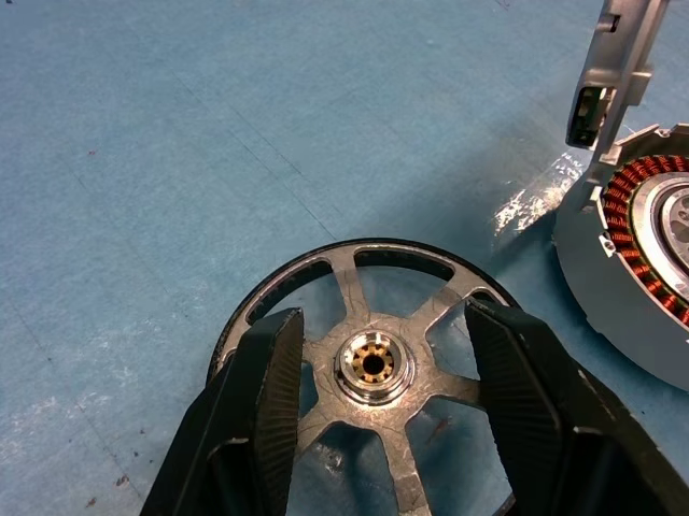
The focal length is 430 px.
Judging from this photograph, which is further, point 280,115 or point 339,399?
point 280,115

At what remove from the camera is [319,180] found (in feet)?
0.517

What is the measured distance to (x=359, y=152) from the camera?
166mm

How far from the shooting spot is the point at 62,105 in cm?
15.9

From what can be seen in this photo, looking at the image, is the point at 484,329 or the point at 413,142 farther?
the point at 413,142

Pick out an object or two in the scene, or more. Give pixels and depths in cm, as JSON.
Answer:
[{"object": "spoked rotor", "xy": [373, 364], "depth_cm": 11.0}]

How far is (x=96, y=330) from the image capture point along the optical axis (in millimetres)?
123

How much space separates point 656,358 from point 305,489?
108 mm

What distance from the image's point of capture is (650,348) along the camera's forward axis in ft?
0.404

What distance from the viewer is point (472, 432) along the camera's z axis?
0.384ft

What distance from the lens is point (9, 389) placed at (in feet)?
0.373

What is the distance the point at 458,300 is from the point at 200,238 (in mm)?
85

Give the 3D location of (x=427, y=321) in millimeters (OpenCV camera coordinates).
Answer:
(23, 16, 116)

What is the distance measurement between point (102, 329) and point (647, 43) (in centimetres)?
15.1

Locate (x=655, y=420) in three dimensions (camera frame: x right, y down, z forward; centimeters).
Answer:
(9.9, 5.0, 13.3)

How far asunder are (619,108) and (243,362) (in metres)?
0.089

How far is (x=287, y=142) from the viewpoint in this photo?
6.45 inches

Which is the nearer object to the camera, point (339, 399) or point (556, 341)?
point (556, 341)
